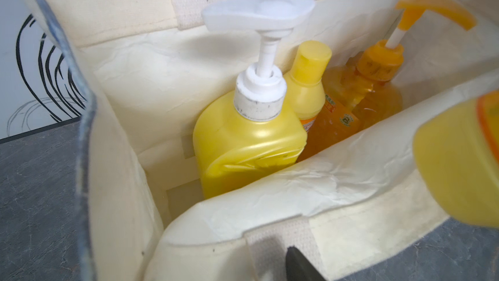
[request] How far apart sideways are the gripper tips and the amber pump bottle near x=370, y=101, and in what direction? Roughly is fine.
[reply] right: 16 centimetres
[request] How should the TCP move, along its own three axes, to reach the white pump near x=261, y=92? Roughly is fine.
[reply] right: 2 centimetres, up: 6 centimetres, forward: 6 centimetres
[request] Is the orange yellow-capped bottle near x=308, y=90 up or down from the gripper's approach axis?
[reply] up
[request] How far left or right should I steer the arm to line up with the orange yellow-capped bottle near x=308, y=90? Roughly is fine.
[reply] right: 8 centimetres
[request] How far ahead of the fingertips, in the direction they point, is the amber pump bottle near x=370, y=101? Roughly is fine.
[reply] 15 centimetres
